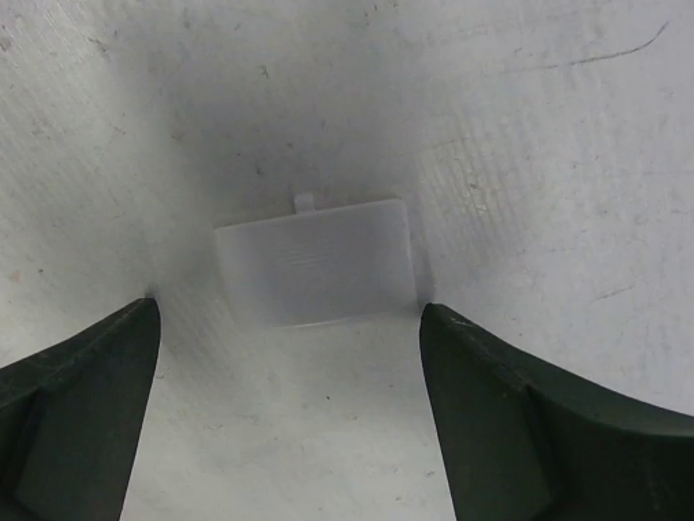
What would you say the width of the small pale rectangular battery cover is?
0.050 m
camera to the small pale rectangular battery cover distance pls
0.143 m
